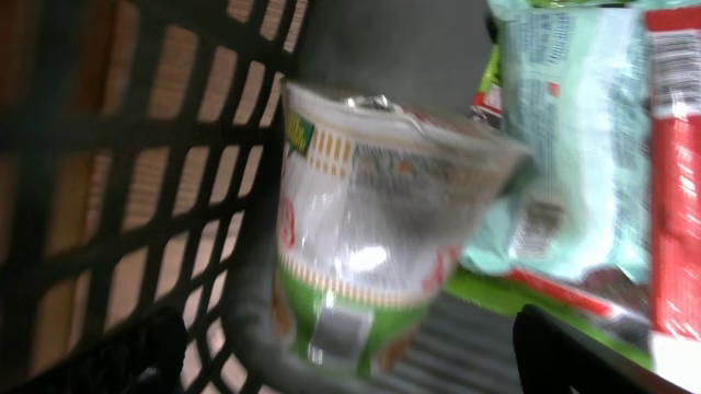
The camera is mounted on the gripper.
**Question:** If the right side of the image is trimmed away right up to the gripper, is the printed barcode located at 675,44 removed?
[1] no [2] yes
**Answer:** [2]

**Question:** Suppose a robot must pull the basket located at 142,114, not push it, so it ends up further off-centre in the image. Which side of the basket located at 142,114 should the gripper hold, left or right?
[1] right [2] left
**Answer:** [2]

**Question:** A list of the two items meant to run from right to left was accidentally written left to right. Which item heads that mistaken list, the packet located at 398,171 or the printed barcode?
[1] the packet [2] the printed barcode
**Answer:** [1]

